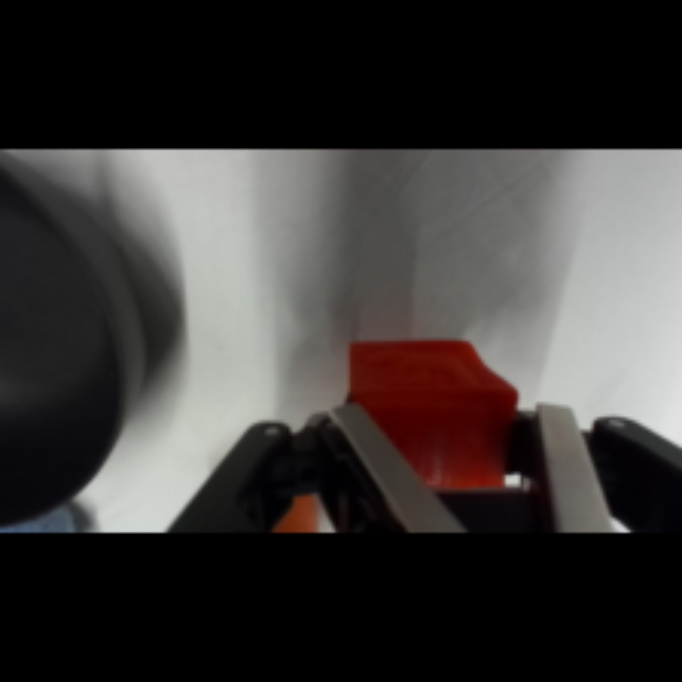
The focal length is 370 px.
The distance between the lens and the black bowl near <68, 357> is 20.1 cm.
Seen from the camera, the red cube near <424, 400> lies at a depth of 12.2 cm.
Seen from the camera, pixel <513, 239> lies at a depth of 18.6 cm.
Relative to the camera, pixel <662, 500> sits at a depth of 9.6 cm.
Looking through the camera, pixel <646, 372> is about 21.4 cm away.
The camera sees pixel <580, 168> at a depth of 17.7 cm.
